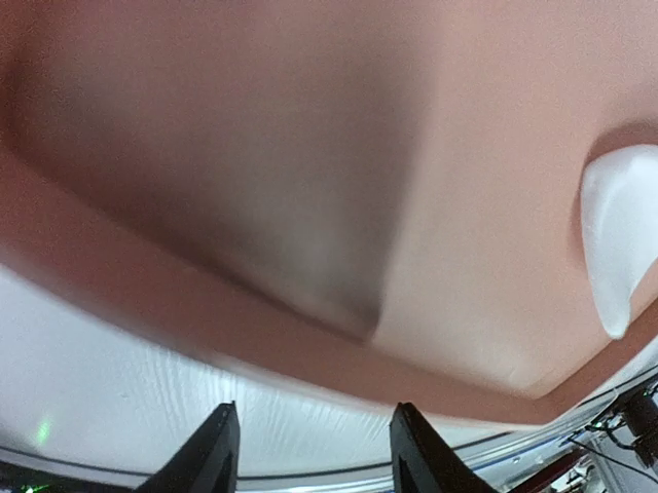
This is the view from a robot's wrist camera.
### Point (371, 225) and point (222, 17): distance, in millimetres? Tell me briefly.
It's about 70 mm.

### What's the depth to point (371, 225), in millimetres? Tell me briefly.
Point (371, 225) sits about 104 mm away.

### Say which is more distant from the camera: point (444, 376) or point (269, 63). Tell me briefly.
It's point (444, 376).

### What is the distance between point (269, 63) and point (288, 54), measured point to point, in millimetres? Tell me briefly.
I'd say 5 mm.

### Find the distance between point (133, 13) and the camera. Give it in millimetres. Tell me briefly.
The depth is 60 mm.

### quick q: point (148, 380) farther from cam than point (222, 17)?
Yes.

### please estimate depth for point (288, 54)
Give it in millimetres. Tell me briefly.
About 73 mm from the camera.

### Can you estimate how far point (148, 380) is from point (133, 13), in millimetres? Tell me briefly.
Estimated: 147 mm.

